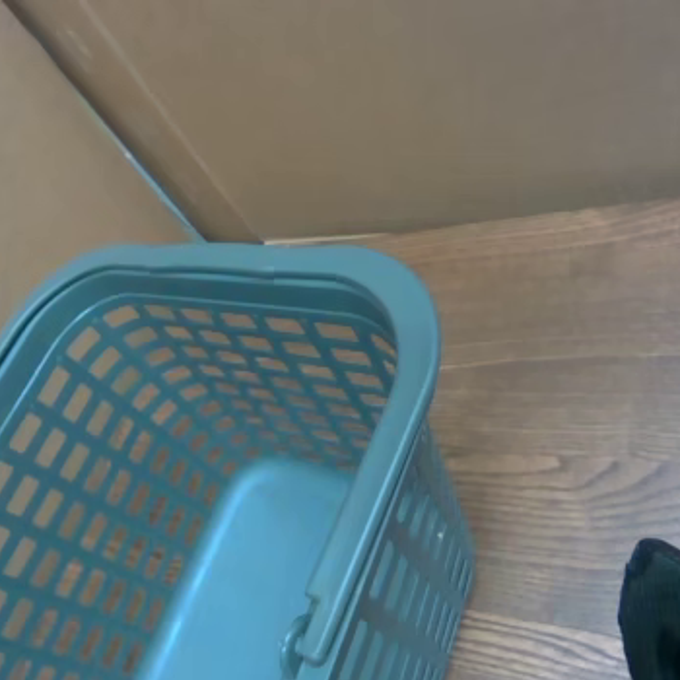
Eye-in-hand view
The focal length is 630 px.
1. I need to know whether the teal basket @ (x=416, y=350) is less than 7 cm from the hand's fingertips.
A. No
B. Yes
A.
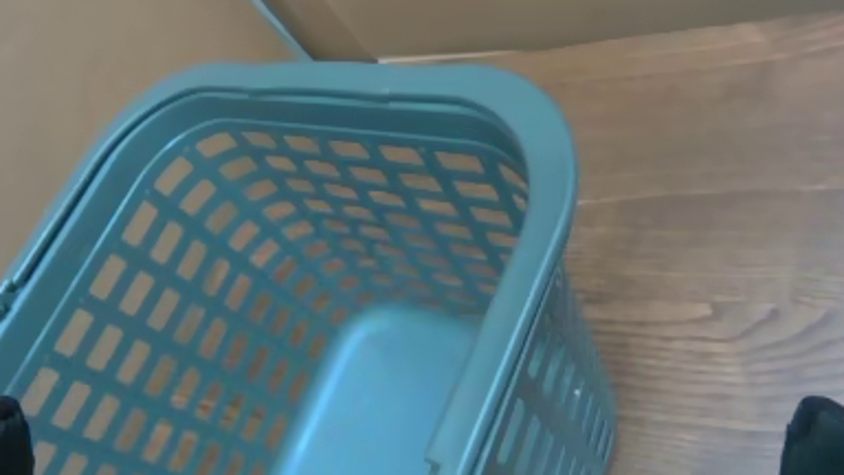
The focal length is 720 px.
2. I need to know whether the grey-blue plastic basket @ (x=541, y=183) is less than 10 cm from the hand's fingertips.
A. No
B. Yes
A.
